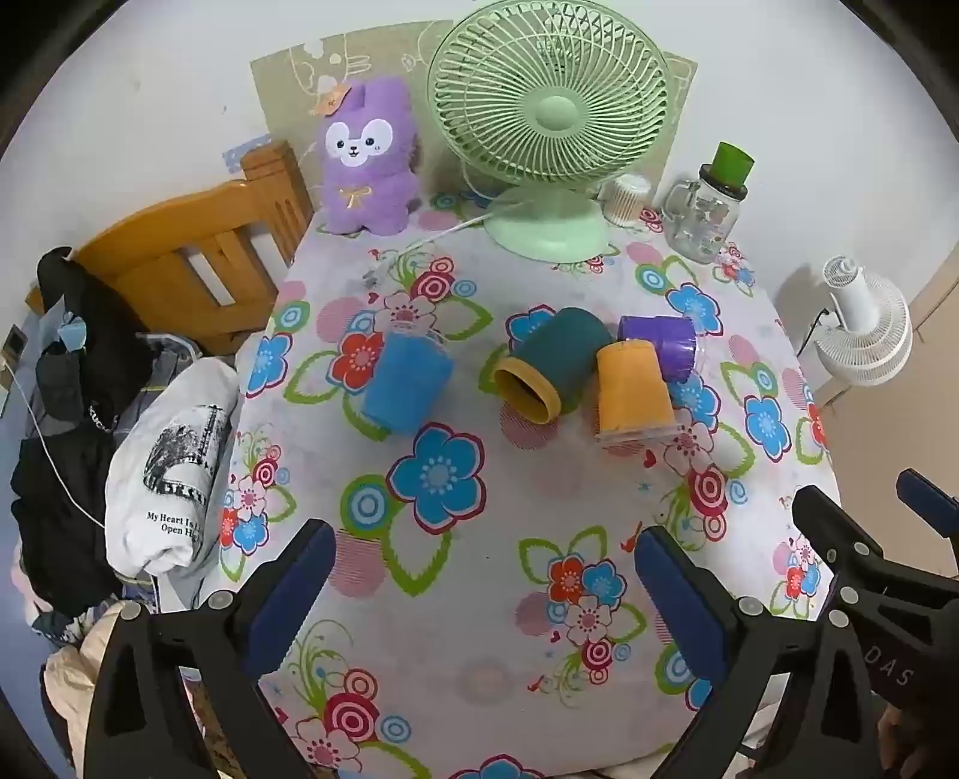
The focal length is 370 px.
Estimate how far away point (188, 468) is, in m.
0.392
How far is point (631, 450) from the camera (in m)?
0.324
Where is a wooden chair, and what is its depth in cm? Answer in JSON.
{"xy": [198, 252], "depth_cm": 49.8}
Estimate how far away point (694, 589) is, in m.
0.073
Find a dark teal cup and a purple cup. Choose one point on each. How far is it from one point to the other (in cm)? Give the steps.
Dark teal cup: pixel (552, 369), depth ~ 29.6 cm
Purple cup: pixel (659, 344), depth ~ 30.7 cm
Gap across the image ~ 10.9 cm
Depth gap = 30.7 - 29.6 = 1.1 cm
Total distance = sqrt(gap across the image**2 + depth gap**2) = sqrt(10.9**2 + 1.1**2) = 11.0 cm
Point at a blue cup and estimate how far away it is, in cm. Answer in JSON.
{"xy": [407, 383], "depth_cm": 29.3}
